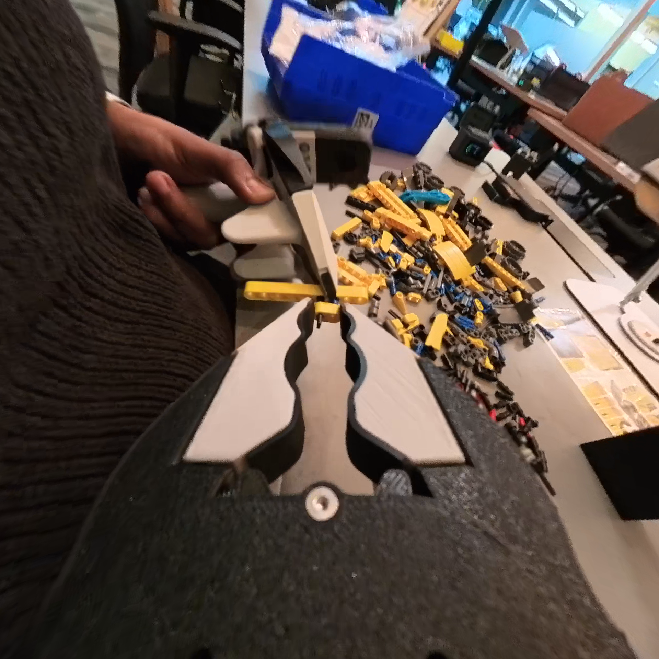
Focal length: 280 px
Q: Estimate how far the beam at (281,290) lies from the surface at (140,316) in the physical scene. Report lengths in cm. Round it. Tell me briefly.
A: About 7 cm, straight-line.
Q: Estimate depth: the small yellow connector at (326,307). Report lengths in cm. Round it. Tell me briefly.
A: 15 cm from the camera.
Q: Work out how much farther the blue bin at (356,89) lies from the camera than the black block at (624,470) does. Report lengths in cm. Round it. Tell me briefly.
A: 20 cm, approximately.
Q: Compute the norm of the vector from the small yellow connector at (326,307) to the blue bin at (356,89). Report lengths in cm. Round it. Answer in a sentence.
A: I'd say 44 cm.
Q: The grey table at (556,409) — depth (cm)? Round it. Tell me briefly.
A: Close to 26 cm.
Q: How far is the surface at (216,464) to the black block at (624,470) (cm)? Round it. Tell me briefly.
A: Around 31 cm, point to point.
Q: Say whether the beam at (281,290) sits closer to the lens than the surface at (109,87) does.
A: yes
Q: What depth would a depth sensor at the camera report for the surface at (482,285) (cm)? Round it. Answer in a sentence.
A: That's 34 cm.
